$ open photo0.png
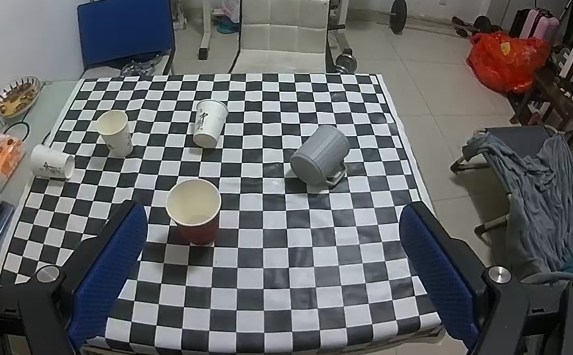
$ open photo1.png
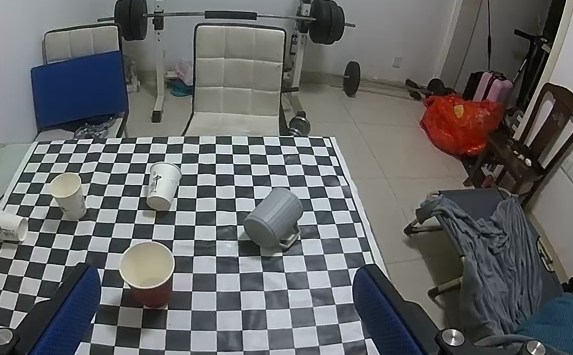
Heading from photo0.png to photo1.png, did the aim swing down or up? up
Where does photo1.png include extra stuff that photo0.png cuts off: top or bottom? top
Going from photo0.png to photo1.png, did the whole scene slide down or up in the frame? down
